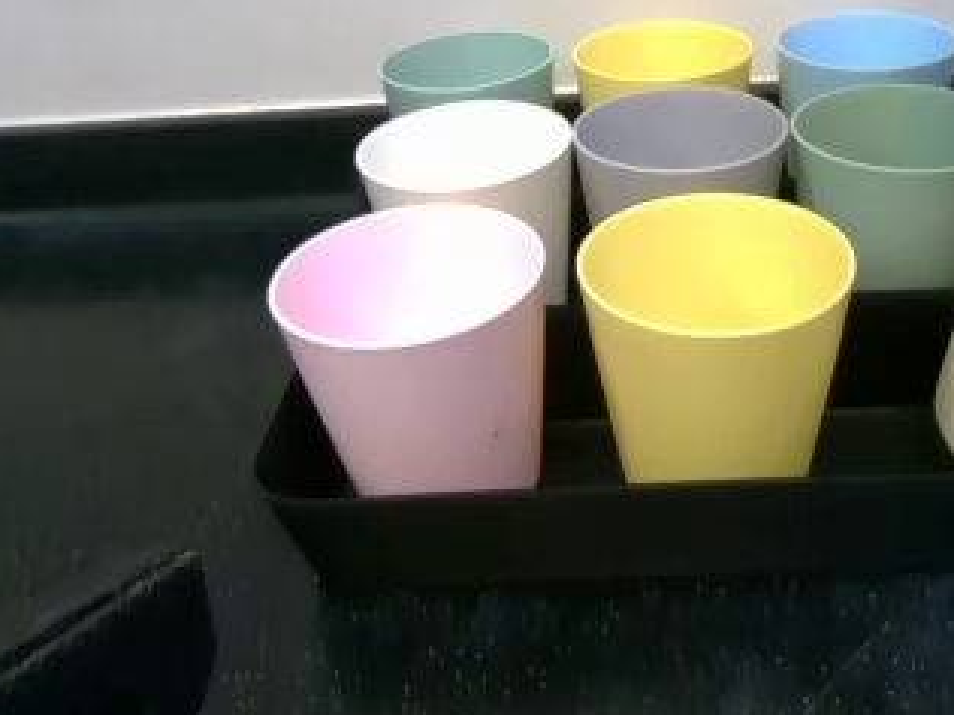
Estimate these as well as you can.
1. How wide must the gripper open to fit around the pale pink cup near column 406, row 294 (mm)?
Looks like 67 mm.
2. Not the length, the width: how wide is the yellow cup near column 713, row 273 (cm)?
About 6.4 cm across.
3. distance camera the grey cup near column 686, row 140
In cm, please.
Approximately 37.2 cm.
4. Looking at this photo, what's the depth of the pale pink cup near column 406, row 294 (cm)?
Estimated at 30.3 cm.
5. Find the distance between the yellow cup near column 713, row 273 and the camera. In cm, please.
Its depth is about 30.3 cm.
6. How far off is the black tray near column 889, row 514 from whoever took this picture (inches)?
Maybe 10.3 in.
